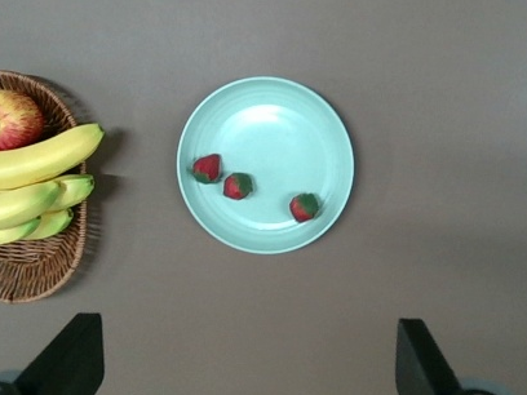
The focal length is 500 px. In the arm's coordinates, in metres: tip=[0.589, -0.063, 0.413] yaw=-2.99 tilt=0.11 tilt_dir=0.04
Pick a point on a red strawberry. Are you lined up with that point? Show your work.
Red strawberry: pixel (305, 207)
Where the gripper would land: (313, 184)
Offset right in the image: about -0.008 m
Offset up in the image: about -0.022 m
Image right, in the arm's axes = (cos(yaw), sin(yaw)) = (cos(-2.99), sin(-2.99)) = (-0.989, -0.151)
Image up, in the arm's axes = (-sin(yaw), cos(yaw)) = (0.151, -0.989)
Move = offset right * image right + offset up * image up = -0.008 * (-0.989, -0.151) + (-0.022) * (0.151, -0.989) = (0.005, 0.023) m
New position = tip + move = (0.589, -0.063) + (0.005, 0.023) = (0.594, -0.040) m
Distance to move = sqrt(0.005^2 + 0.023^2) = 0.024 m
Lined up (within 0.02 m)? 0.024 >= 0.02, so no
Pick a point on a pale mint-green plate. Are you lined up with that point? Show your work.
Pale mint-green plate: pixel (273, 132)
Where the gripper would land: (313, 184)
Offset right in the image: about -0.045 m
Offset up in the image: about 0.061 m
Image right, in the arm's axes = (cos(yaw), sin(yaw)) = (cos(-2.99), sin(-2.99)) = (-0.989, -0.151)
Image up, in the arm's axes = (-sin(yaw), cos(yaw)) = (0.151, -0.989)
Move = offset right * image right + offset up * image up = -0.045 * (-0.989, -0.151) + 0.061 * (0.151, -0.989) = (0.054, -0.054) m
New position = tip + move = (0.589, -0.063) + (0.054, -0.054) = (0.643, -0.117) m
Distance to move = sqrt(0.054^2 + (-0.054)^2) = 0.076 m
Lined up (within 0.02 m)? 0.076 >= 0.02, so no
